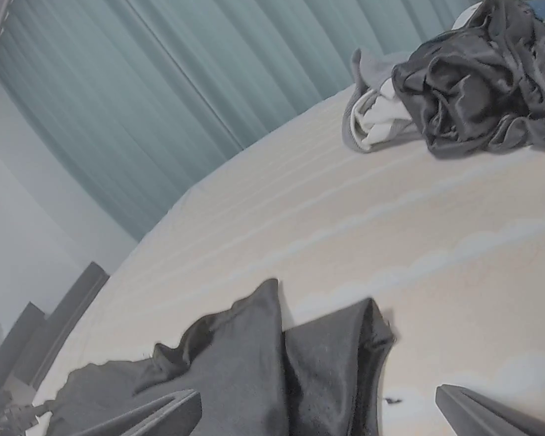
From the lens, the spot at (373, 75) is about 0.29 m away.
Measured from the camera, the farther of the spot at (180, 45) and the spot at (452, 343) is the spot at (180, 45).
Looking through the camera, the spot at (91, 293) is about 1.94 m away.
From the lens, the spot at (195, 73) is about 1.45 m away.
The camera sees the spot at (257, 110) at a depth of 1.49 m.
